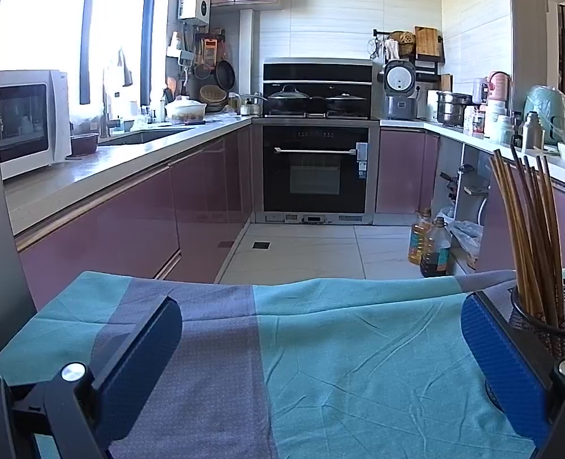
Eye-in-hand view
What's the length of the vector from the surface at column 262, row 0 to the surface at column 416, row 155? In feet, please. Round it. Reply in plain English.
About 5 ft, straight-line.
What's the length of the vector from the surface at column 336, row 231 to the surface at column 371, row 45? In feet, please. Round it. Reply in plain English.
About 5 ft, straight-line.
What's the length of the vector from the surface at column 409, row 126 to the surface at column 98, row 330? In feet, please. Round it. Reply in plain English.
About 7 ft, straight-line.
